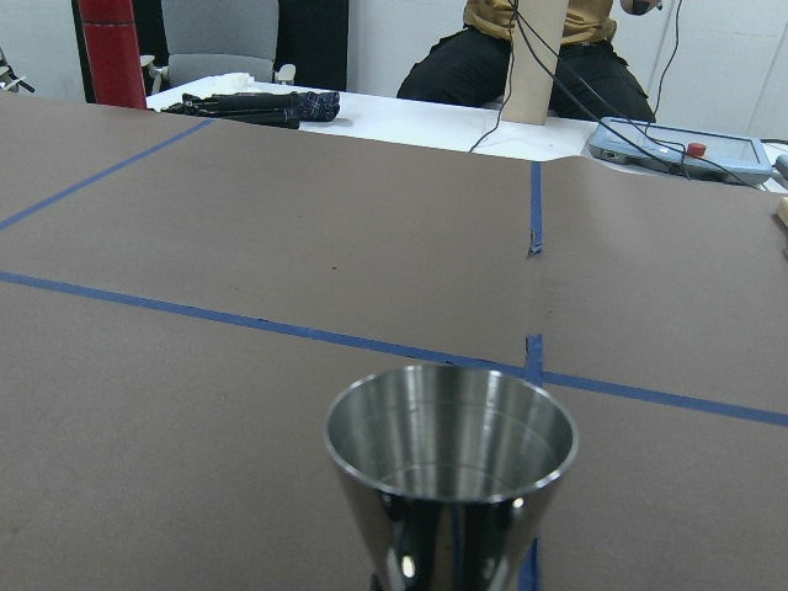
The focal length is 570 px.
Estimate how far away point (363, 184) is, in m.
0.568
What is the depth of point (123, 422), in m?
0.275
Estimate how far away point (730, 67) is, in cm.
221.3
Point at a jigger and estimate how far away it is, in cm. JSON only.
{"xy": [452, 456], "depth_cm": 13.2}
